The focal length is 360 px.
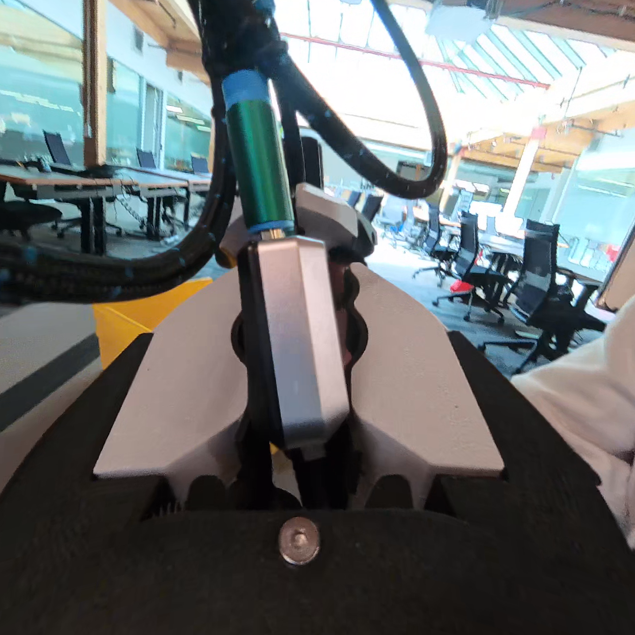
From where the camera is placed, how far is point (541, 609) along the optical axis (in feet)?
0.154

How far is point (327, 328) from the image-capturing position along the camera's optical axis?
0.233 feet

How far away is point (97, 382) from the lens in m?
0.078

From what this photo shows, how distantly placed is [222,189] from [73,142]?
615.5cm

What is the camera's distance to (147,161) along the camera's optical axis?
447.4 centimetres

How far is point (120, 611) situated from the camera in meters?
0.045

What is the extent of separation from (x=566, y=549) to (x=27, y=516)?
0.268 feet

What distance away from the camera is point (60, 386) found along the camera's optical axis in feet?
1.409

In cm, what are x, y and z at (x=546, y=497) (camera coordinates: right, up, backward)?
(3.7, -2.9, -6.2)

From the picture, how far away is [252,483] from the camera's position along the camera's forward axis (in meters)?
0.083

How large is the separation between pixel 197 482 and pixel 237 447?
1.1cm

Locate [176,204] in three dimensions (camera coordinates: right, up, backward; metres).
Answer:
(-1.897, 1.530, -4.589)

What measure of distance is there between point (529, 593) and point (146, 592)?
4.8cm

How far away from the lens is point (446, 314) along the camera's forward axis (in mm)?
3600

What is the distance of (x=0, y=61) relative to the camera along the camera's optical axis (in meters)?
3.877

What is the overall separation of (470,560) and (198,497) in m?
0.041

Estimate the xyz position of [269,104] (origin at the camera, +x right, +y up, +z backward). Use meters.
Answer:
(-0.011, 0.048, -0.076)
